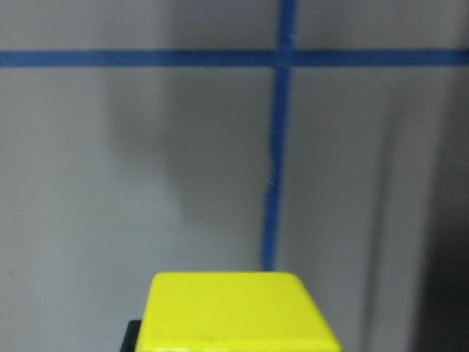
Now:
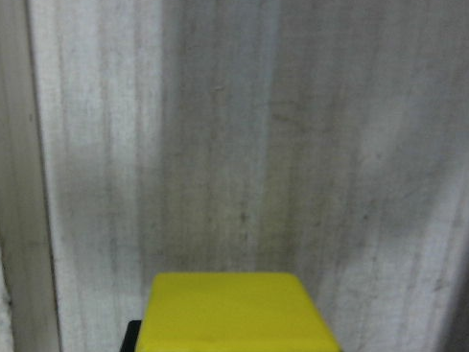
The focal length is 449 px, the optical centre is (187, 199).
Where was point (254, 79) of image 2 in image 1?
out of view
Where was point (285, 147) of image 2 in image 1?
out of view
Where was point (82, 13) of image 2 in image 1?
out of view
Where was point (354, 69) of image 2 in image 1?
out of view
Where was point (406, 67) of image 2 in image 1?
out of view
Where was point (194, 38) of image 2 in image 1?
out of view
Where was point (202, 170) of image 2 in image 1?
out of view
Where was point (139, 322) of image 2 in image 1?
on the gripper
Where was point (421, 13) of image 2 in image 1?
out of view
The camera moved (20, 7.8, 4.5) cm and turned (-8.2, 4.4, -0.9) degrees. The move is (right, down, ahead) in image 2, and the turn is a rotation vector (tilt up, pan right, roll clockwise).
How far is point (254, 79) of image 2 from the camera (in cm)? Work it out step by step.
In image 1: out of view, so can't triangulate
Depth by eye ≈ 14.1 cm
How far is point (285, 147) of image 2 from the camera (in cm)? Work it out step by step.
In image 1: out of view, so can't triangulate
Depth by eye ≈ 15.0 cm
